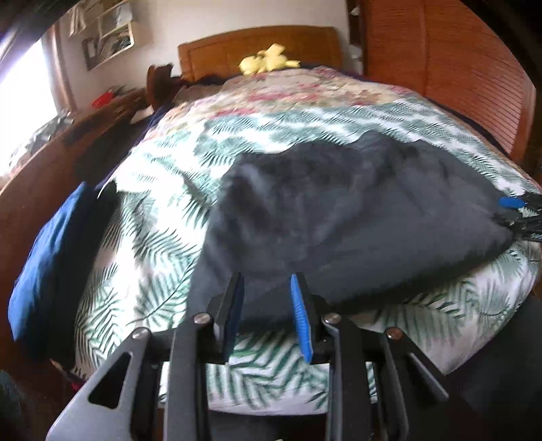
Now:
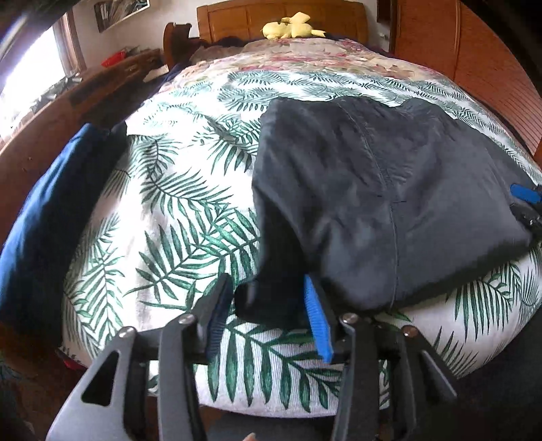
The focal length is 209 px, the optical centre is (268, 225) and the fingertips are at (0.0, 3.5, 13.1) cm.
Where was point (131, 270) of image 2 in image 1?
[130, 308]
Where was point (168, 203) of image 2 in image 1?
[153, 258]
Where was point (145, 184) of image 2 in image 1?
[135, 241]
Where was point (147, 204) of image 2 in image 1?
[138, 258]
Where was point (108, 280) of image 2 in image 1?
[112, 315]
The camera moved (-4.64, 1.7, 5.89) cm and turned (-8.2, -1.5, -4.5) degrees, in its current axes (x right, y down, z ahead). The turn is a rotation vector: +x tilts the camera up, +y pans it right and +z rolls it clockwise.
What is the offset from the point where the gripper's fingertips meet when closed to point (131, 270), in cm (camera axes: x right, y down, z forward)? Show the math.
Match in image 1: (130, 308)
Lens distortion: too large to triangulate
Estimated depth ≈ 14.2 cm
Right of the camera ≈ -11.3 cm
Down from the camera ≈ 3.7 cm
Offset = (right, down, depth) - fingertips = (-11.3, 3.7, 14.2) - (0.0, 3.5, 13.1) = (-11.3, 0.2, 1.1) cm
Between the fingers? no
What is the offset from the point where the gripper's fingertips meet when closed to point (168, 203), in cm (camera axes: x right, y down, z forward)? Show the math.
Match in image 1: (153, 258)
Lens distortion: too large to triangulate
Estimated depth ≈ 19.0 cm
Right of the camera ≈ -9.9 cm
Down from the camera ≈ -2.2 cm
Offset = (right, down, depth) - fingertips = (-9.9, -2.2, 19.0) - (0.0, 3.5, 13.1) = (-9.9, -5.7, 5.9) cm
Between the fingers? no
